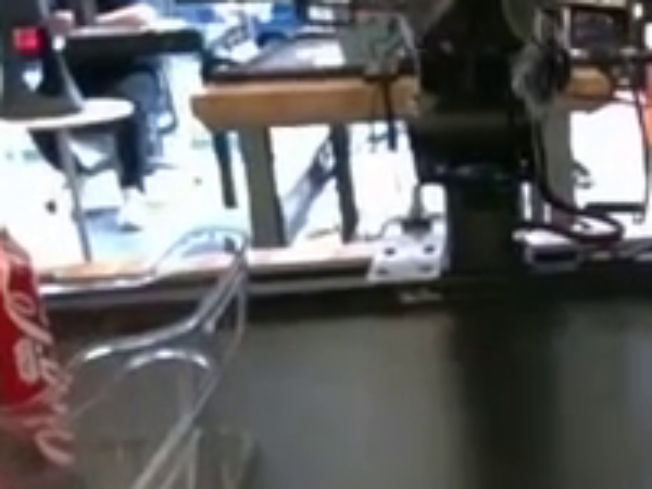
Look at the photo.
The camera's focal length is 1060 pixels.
I'd like the distance from the camera to the point at (536, 474). Use cm. Use a full sentence. The camera sees the point at (536, 474) at a depth of 48.5 centimetres.
Which is further off, the point at (454, 236) or the point at (493, 30)? Use a full sentence. Of the point at (454, 236) and the point at (493, 30), the one with the larger depth is the point at (454, 236).
the depth at the point at (409, 360), in cm? Use a full sentence. The camera's distance to the point at (409, 360) comes out to 64.1 centimetres.
From where this photo was taken, how far away is the point at (412, 262), in cm? Use a full sentence. The estimated depth of the point at (412, 262) from the camera is 79.4 centimetres.
What's the range from the camera to the point at (487, 337), in cm? Use a full sentence. From the viewpoint of this photo, the point at (487, 337) is 66.1 centimetres away.
What distance separates the point at (643, 356) from the camera, in cm? Use a full sentence. In camera coordinates, the point at (643, 356) has a depth of 60.0 centimetres.
